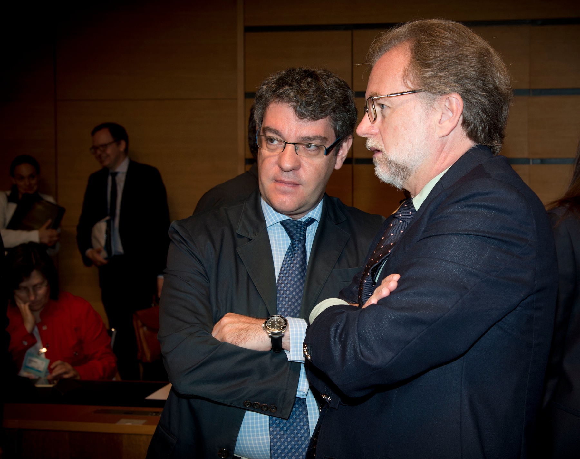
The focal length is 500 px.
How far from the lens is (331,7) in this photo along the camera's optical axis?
449 cm

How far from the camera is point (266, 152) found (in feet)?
5.34

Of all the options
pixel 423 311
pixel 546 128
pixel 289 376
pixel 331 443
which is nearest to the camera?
pixel 423 311

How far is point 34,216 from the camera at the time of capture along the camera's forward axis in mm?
4320

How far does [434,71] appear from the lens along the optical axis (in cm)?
117

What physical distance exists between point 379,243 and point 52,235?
148 inches

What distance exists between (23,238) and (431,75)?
4087mm

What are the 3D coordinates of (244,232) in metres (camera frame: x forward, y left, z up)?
(1.58, 0.14, -0.01)

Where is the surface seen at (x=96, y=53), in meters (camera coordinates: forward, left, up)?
(4.86, 1.89, 1.73)

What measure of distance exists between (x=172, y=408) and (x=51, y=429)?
2.57 feet

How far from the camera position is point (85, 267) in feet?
16.4

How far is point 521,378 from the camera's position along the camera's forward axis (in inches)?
39.3

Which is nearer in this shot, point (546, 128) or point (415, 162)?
point (415, 162)

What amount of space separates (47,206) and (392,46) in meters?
3.86

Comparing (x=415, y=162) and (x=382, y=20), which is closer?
(x=415, y=162)

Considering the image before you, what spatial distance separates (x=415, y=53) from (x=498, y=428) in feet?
2.83

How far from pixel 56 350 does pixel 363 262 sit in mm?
2103

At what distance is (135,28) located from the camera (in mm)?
4801

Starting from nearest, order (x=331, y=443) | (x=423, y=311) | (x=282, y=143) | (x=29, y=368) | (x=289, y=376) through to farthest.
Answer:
(x=423, y=311) < (x=331, y=443) < (x=289, y=376) < (x=282, y=143) < (x=29, y=368)

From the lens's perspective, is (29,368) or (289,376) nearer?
(289,376)

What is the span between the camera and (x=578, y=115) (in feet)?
14.3

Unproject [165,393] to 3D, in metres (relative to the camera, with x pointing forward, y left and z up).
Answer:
(2.26, 0.57, -0.75)

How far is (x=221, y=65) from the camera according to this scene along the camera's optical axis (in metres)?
4.73
